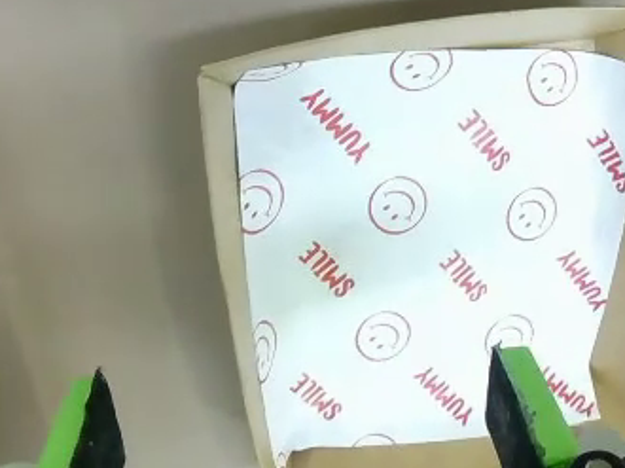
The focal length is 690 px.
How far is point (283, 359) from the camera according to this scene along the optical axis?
0.21 meters

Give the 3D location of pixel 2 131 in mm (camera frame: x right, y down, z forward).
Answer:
(-86, -27, 176)

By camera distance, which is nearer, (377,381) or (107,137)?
(107,137)

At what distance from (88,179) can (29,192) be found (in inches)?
0.70

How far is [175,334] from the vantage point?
0.20 m

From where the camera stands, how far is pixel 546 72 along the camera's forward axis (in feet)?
0.62

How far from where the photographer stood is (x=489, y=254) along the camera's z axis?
0.684 ft

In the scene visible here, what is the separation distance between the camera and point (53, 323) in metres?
0.20

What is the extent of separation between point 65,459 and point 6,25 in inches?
4.75

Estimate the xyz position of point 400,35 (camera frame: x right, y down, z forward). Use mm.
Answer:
(23, -51, 170)

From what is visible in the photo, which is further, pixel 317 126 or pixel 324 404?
pixel 324 404

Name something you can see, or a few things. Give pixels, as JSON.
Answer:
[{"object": "empty carton", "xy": [233, 287]}]

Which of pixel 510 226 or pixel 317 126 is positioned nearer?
pixel 317 126

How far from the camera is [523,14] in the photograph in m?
0.16

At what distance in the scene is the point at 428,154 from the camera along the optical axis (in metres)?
0.19

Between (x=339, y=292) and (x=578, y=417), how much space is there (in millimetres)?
111

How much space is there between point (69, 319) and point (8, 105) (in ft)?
0.22

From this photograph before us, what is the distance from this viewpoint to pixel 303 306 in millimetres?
205
